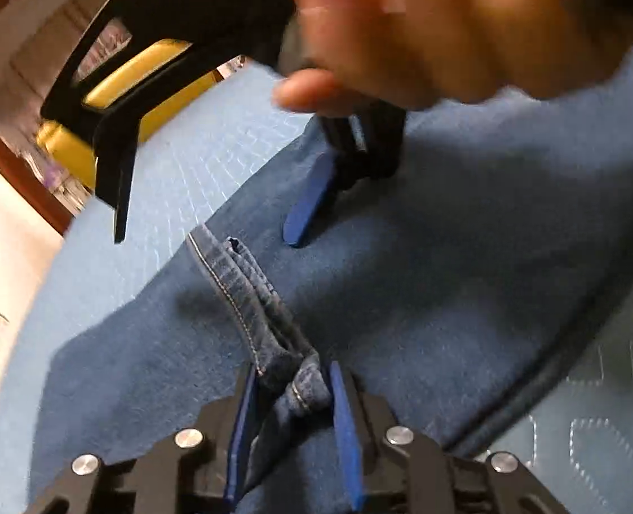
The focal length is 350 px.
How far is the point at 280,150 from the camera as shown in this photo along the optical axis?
31.7 cm

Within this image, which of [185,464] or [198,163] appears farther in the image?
[198,163]

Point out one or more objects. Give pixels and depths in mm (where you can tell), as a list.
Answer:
- pants [438, 277]: 142 mm
- quilted bed [162, 181]

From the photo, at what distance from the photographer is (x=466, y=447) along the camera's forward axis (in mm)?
90

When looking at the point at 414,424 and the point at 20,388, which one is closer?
the point at 414,424

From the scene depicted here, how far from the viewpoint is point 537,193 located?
14.2 centimetres

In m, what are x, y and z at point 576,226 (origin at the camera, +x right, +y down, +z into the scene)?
(0.113, -0.016, 0.119)

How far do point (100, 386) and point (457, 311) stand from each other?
0.792 feet

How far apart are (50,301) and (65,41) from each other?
3421 millimetres

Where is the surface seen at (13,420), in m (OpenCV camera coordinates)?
(-0.391, 0.202, 0.281)

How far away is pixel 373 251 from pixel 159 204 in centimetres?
38.1

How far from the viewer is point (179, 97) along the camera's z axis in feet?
4.603

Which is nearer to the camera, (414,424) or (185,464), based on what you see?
(185,464)

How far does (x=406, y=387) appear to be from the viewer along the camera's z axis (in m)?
0.115

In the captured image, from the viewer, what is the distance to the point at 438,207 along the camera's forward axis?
0.555 ft

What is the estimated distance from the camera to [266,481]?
0.110 meters

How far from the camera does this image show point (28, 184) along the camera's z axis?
1844mm

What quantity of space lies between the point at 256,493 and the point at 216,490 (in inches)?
2.38
